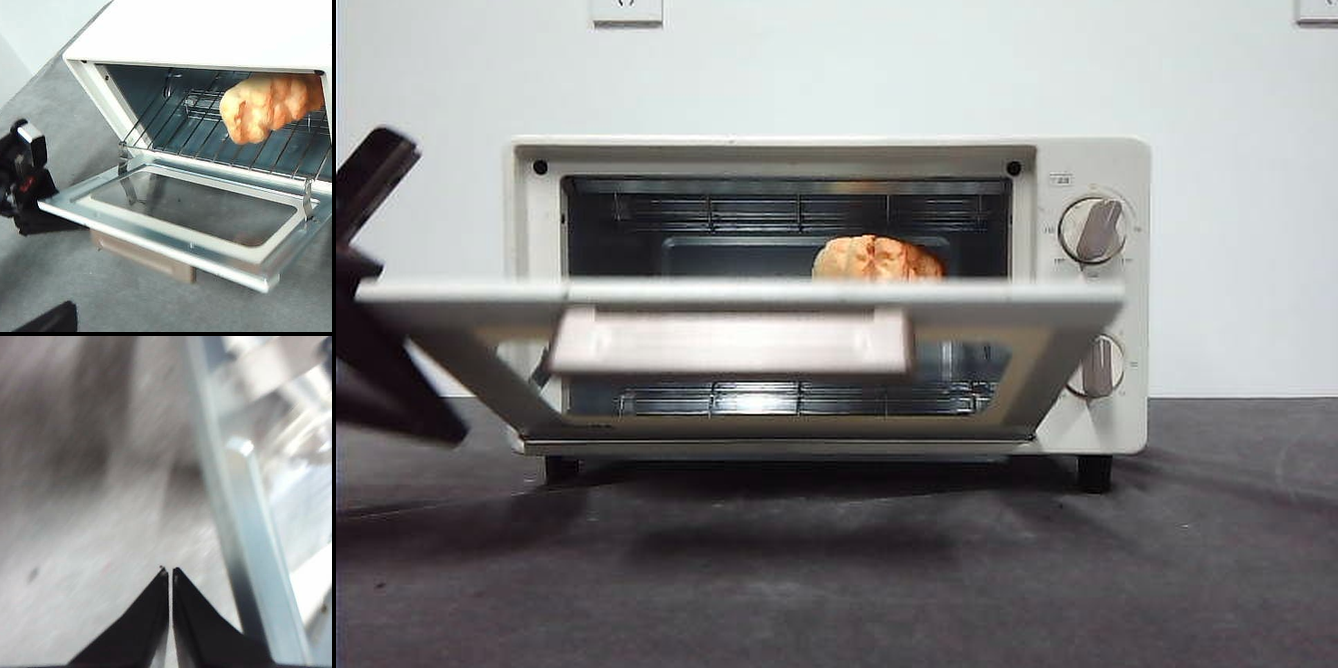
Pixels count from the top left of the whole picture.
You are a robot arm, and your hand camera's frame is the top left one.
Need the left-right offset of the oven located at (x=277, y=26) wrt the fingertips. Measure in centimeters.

With respect to the gripper tips, the lateral displacement of the oven located at (x=277, y=26) is 5.2 centimeters right.

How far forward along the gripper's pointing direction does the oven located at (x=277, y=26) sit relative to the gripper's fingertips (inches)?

Projected onto the approach axis, the distance from the fingertips to the oven located at (x=277, y=26) comes to 10.2 inches.

